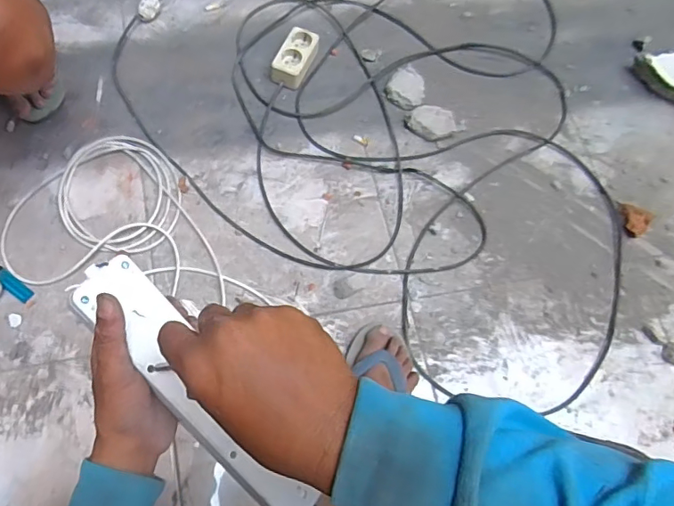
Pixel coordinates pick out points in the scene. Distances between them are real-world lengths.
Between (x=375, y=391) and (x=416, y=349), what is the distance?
56.8 cm

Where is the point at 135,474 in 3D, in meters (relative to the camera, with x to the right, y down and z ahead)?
(-0.151, 0.166, 0.350)

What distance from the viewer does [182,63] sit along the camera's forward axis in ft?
3.02

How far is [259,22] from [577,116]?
0.63 metres

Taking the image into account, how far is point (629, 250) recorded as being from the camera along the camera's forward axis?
93.9 centimetres

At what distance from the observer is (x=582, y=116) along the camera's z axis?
1.02 m

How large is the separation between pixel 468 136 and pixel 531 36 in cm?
28.0

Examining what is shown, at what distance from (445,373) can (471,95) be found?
52.3cm

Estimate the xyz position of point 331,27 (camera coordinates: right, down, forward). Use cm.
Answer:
(-1.7, -43.7, 99.9)

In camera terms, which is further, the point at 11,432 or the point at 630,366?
the point at 630,366

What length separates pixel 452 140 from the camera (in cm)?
94.7

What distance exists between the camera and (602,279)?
2.954 feet

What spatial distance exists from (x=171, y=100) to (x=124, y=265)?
0.61 m

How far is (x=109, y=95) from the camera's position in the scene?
87.4 cm

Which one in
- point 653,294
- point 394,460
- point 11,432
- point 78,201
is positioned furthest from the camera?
point 653,294

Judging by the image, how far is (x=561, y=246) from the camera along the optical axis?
0.92m

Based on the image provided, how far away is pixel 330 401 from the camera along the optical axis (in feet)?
0.81

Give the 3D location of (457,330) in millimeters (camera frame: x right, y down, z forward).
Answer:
(185, 126, 826)

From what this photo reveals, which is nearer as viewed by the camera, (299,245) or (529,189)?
(299,245)

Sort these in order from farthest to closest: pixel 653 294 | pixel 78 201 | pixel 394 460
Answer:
pixel 653 294
pixel 78 201
pixel 394 460

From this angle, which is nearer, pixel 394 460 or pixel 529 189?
pixel 394 460

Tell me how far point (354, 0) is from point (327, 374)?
0.98 meters

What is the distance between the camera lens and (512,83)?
102.1cm
